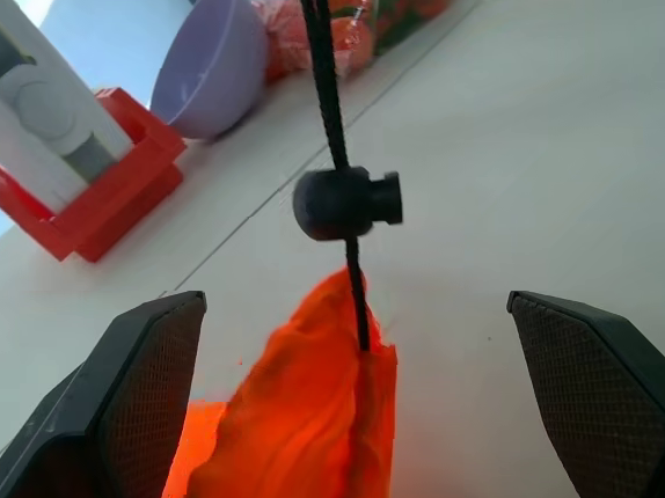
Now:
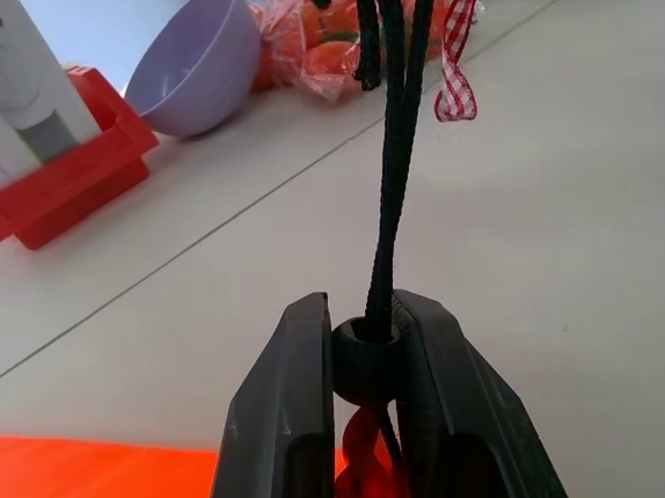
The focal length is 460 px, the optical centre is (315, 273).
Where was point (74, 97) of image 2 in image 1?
[106, 118]
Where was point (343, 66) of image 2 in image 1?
[347, 41]
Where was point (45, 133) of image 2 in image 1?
[86, 155]
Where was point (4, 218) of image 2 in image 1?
[64, 237]
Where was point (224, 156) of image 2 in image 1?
[249, 149]
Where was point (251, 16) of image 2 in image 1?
[254, 11]
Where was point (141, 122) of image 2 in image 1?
[169, 130]
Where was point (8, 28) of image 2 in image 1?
[42, 65]
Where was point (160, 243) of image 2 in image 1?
[203, 237]
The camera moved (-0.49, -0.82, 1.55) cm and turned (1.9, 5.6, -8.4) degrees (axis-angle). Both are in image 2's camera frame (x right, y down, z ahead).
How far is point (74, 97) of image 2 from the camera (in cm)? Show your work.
Same point in image 1: (106, 118)
Lens distortion: small
Corrected for the turn = (106, 118) rotated by (-1.9, -5.6, 8.4) degrees = (77, 95)
Shift in x = 77 − 74 = 3 px, too small to triangulate
Depth by eye ≈ 31.4 cm
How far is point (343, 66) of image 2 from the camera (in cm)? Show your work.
Same point in image 1: (347, 41)
Lens distortion: small
Corrected for the turn = (347, 41) rotated by (-1.9, -5.6, 8.4) degrees = (334, 65)
Shift in x = 334 − 343 = -9 px, too small to triangulate
Depth by eye ≈ 30.8 cm
